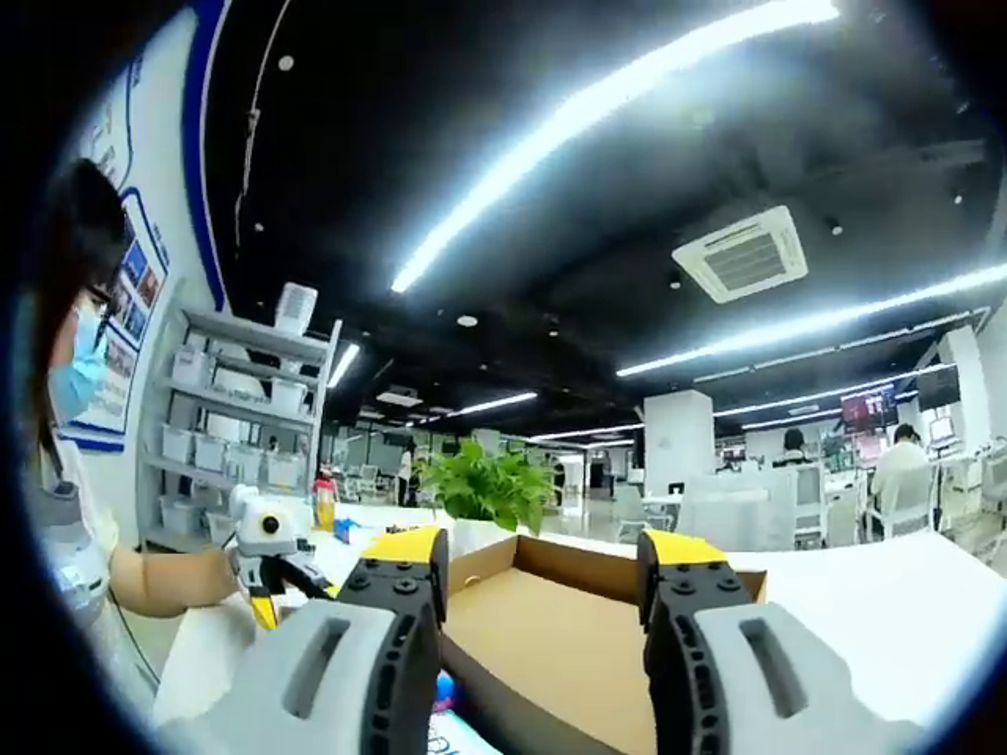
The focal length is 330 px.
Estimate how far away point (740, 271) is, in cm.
207.4
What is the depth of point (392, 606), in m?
0.06
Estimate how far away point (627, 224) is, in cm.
214.7
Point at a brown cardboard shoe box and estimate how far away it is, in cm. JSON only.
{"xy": [543, 633], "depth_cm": 22.6}
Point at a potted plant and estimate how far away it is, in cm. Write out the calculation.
Position in the image: (494, 488)
Endpoints: (437, 503), (550, 473)
Span in the image = √((550 − 437)² + (503 − 473)²) = 117 px
Actual span ≈ 30.8 cm
Depth = focal length × actual span / span in the image = 330 × 30.8 / 117 = 86.9 cm
